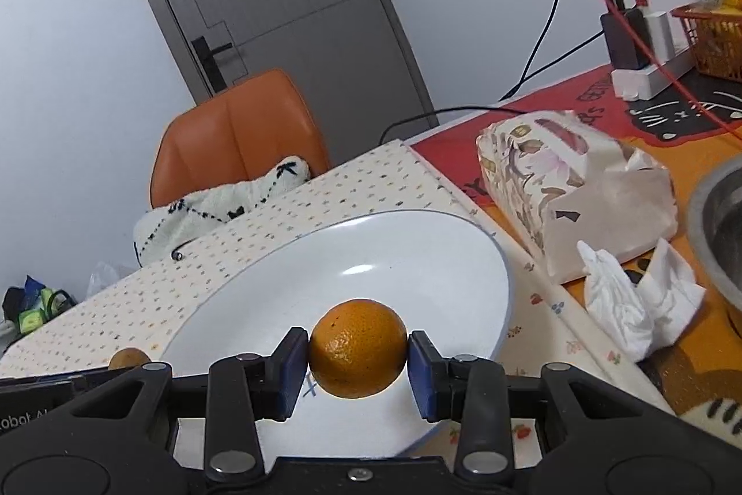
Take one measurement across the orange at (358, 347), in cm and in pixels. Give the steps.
Real size: about 3.3 cm
Opposite edges: (358, 299), (358, 398)
Size in the image = 398 - 299 = 99 px
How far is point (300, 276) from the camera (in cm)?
29.4
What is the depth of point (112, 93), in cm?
146.8
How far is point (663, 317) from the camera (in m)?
0.155
